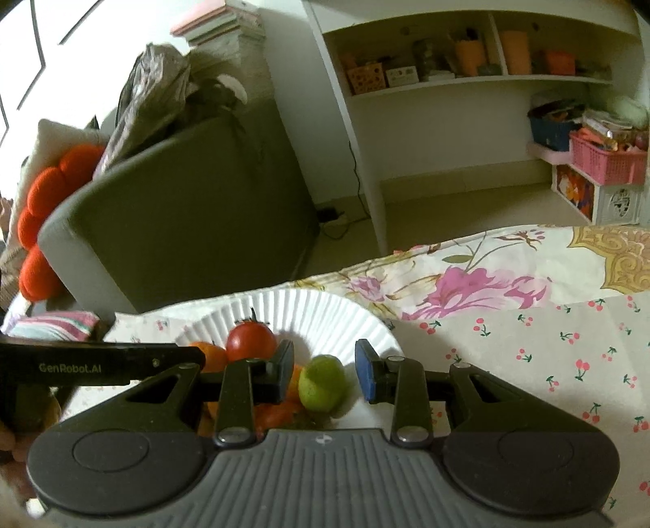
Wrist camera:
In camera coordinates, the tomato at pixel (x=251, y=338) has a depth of 198 mm.
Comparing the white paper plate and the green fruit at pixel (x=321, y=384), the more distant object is the white paper plate.
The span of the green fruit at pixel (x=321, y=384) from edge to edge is 27 mm.
